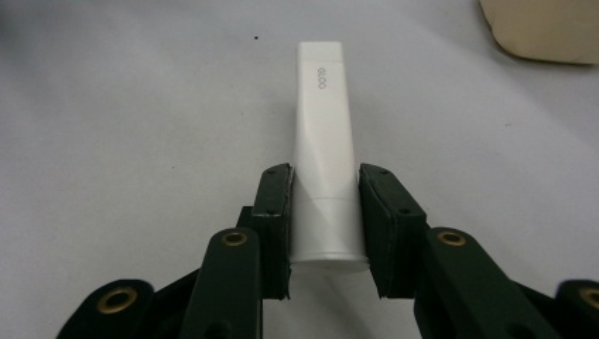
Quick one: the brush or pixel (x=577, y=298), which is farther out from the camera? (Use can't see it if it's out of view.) can't see it
From the camera's point of view, is pixel (x=414, y=74) or pixel (x=396, y=276) farther away? pixel (x=414, y=74)
Camera distance of pixel (x=280, y=225) (cm)? Leave out the unit. 6.9
